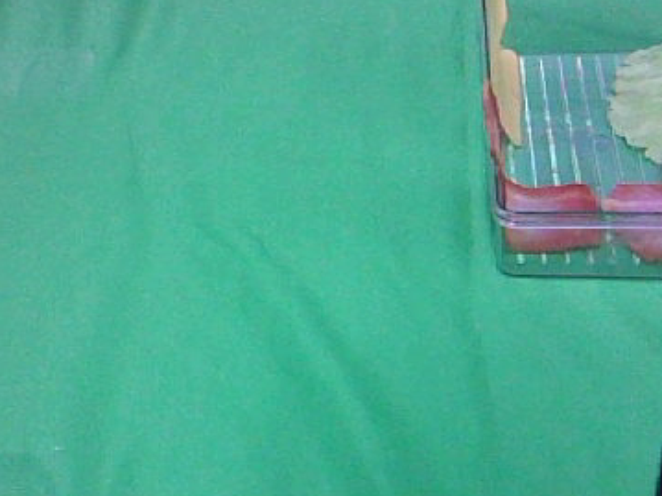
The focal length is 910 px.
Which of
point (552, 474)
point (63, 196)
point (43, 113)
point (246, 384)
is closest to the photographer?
point (552, 474)

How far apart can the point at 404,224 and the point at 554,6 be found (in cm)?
18.1

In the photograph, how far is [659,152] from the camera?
494mm

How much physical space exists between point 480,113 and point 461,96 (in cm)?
1.8

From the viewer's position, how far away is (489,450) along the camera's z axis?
390 mm

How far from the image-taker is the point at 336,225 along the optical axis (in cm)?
47.7

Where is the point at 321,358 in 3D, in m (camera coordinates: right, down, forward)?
(-0.004, 0.052, 0.422)

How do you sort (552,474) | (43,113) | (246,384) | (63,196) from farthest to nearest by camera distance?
1. (43,113)
2. (63,196)
3. (246,384)
4. (552,474)

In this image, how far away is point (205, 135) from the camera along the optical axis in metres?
0.527

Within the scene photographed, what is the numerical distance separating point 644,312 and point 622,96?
14.6cm

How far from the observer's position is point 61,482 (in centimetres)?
38.7

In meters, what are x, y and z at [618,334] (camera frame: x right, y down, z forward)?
(0.132, 0.040, 0.427)

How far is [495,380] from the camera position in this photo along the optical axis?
412 mm

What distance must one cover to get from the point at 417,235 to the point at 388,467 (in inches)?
5.21

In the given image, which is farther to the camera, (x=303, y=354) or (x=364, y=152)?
(x=364, y=152)

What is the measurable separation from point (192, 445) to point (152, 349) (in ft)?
0.187

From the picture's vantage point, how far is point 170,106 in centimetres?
54.5

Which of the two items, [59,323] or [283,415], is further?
[59,323]

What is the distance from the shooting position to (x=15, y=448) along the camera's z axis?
0.398 meters

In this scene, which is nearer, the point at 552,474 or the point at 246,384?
the point at 552,474

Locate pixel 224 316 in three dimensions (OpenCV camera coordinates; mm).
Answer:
(-52, 33, 441)

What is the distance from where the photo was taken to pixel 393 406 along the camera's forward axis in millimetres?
405

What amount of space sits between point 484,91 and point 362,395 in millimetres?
215
